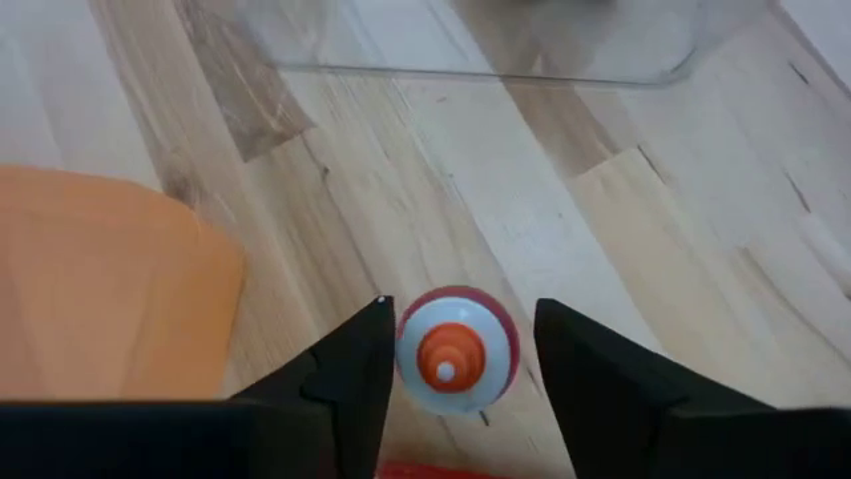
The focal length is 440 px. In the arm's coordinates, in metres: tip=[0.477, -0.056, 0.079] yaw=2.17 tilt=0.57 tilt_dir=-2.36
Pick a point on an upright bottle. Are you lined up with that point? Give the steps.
Upright bottle: at (454, 349)
Spot straight below the gripper: (469, 315)
Error right in the picture ≈ -0.004 m
Error up in the picture ≈ -0.008 m
Picture right, in the arm's axes = (cos(yaw), sin(yaw)) = (cos(2.17), sin(2.17)) = (-0.564, 0.826)
Picture up, in the arm's axes = (-sin(yaw), cos(yaw)) = (-0.826, -0.564)
Move = error right * picture right + error up * picture up = -0.004 * (-0.564, 0.826) + (-0.008) * (-0.826, -0.564) = (0.009, 0.001) m
New position = tip + move = (0.477, -0.056) + (0.009, 0.001) = (0.486, -0.055) m
Distance to move = sqrt(0.009^2 + 0.001^2) = 0.009 m
Lined up (within 0.02 m)? 0.009 < 0.02, so yes
